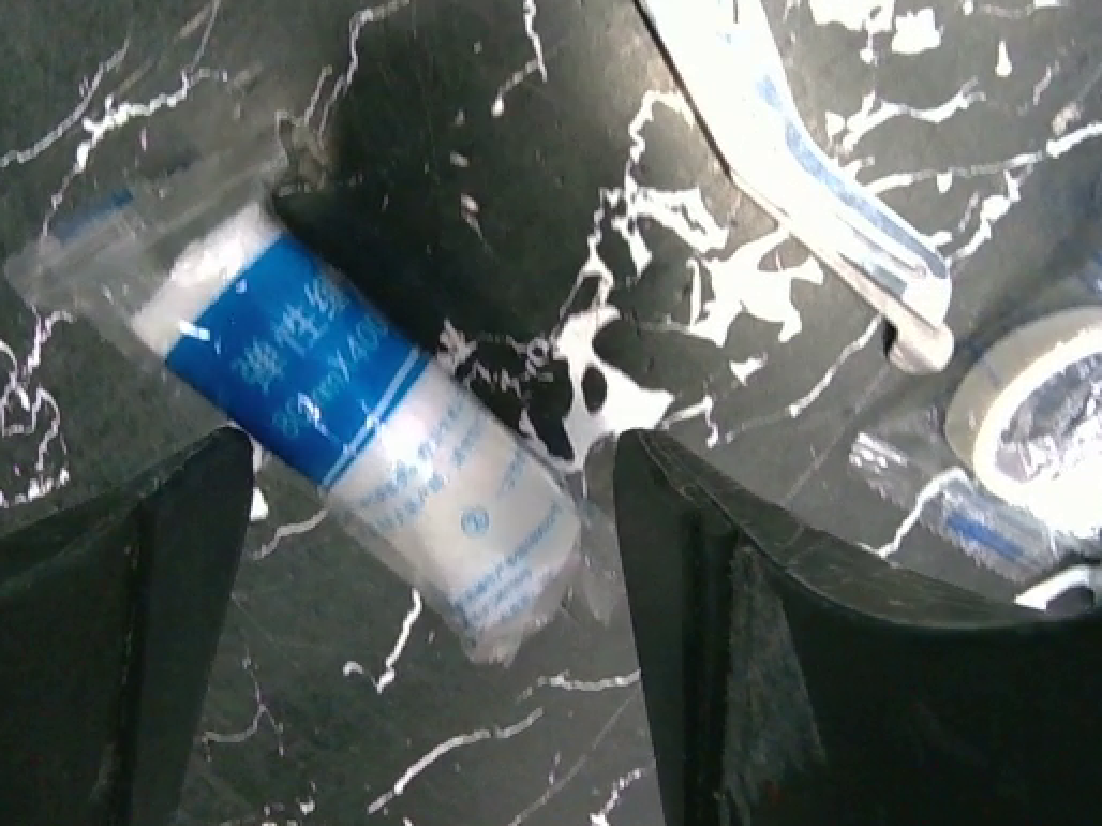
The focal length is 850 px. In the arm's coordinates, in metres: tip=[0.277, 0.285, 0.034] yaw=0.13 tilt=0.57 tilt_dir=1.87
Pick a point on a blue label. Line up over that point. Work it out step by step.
Blue label: pixel (365, 430)
Going straight down, the gripper lands at: (431, 441)
Offset right in the image ~ -0.008 m
Offset up in the image ~ 0.008 m
Image right, in the arm's axes = (cos(yaw), sin(yaw)) = (cos(0.13), sin(0.13)) = (0.992, 0.130)
Image up, in the arm's axes = (-sin(yaw), cos(yaw)) = (-0.130, 0.992)
Move = offset right * image right + offset up * image up = -0.008 * (0.992, 0.130) + 0.008 * (-0.130, 0.992) = (-0.009, 0.007) m
Goal = tip + move = (0.277, 0.285) + (-0.009, 0.007) = (0.268, 0.292) m
Distance to move = sqrt((-0.009)**2 + 0.007**2) = 0.011 m
Lined up to begin with (within 0.02 m)? 0.011 < 0.02, so yes
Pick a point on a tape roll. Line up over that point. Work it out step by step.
Tape roll: pixel (1055, 425)
Going straight down, the gripper lands at: (431, 441)
Offset right in the image ~ 0.110 m
Offset up in the image ~ 0.005 m
Image right, in the arm's axes = (cos(yaw), sin(yaw)) = (cos(0.13), sin(0.13)) = (0.992, 0.130)
Image up, in the arm's axes = (-sin(yaw), cos(yaw)) = (-0.130, 0.992)
Move = offset right * image right + offset up * image up = 0.110 * (0.992, 0.130) + 0.005 * (-0.130, 0.992) = (0.108, 0.019) m
Goal = tip + move = (0.277, 0.285) + (0.108, 0.019) = (0.385, 0.304) m
Distance to move = sqrt(0.108**2 + 0.019**2) = 0.110 m
Lined up to begin with (within 0.02 m)? 0.110 >= 0.02, so no
